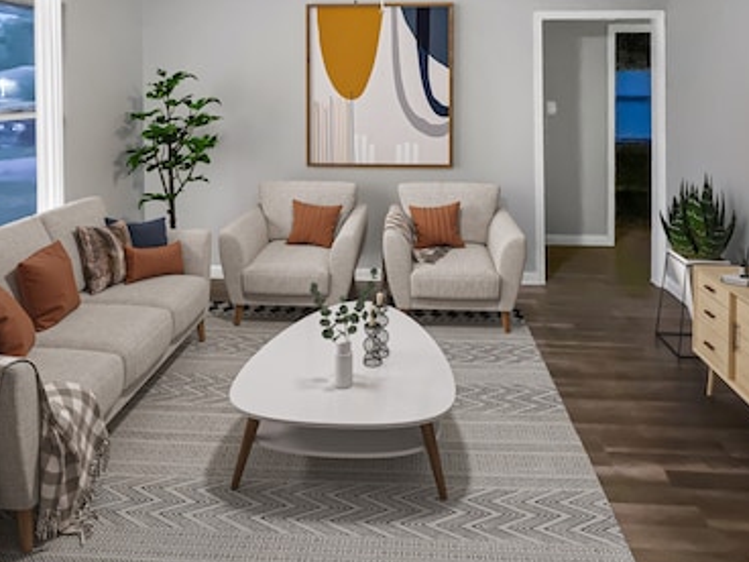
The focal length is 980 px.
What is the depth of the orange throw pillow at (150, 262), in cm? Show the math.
Edge pixels: (125, 265), (183, 259)
Physical span ~ 33.9 cm
Span in the image = sqrt((183 - 125)**2 + (265 - 259)**2) = 58 px
Distance from the camera = focal length * physical span / span in the image = 980 * 33.9 / 58 = 572.8 cm
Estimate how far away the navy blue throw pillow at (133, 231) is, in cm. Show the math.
Edge pixels: (106, 224), (166, 224)
Physical span ~ 35.9 cm
Span in the image = 166 - 106 = 60 px
Distance from the camera = focal length * physical span / span in the image = 980 * 35.9 / 60 = 586.4 cm
